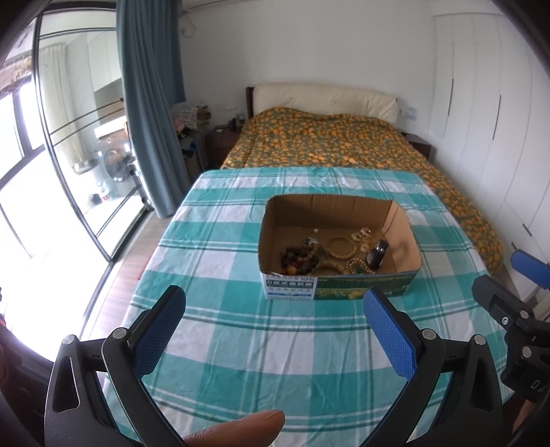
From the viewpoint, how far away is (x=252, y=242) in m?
0.49

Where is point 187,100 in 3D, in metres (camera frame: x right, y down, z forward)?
(-1.058, -1.582, 2.139)

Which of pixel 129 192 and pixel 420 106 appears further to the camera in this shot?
pixel 420 106

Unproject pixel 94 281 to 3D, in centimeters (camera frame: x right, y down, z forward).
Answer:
(-141.9, 42.3, 120.5)

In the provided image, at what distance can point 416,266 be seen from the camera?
320 millimetres

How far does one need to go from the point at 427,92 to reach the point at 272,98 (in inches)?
80.48

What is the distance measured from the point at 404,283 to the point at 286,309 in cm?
21.9

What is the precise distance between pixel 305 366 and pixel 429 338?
277 millimetres

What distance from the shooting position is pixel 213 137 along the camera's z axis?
7.320 feet

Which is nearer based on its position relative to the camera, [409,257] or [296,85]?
[409,257]

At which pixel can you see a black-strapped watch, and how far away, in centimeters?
(377, 254), 36.3 centimeters

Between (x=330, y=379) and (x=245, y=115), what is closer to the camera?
(x=330, y=379)

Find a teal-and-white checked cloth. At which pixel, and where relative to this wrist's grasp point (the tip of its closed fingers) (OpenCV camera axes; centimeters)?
[240,344], offset (-5.4, 15.7, 17.9)

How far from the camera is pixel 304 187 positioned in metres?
0.66

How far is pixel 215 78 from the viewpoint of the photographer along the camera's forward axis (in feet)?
6.44

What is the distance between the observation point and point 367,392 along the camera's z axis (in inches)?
8.97

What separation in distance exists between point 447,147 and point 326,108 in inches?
62.43

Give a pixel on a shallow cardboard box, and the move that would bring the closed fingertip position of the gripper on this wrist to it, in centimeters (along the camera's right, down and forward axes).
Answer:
(339, 248), offset (14.6, 1.0, 32.3)

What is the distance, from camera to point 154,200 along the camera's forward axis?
66.13 inches

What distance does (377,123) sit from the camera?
190.9 centimetres
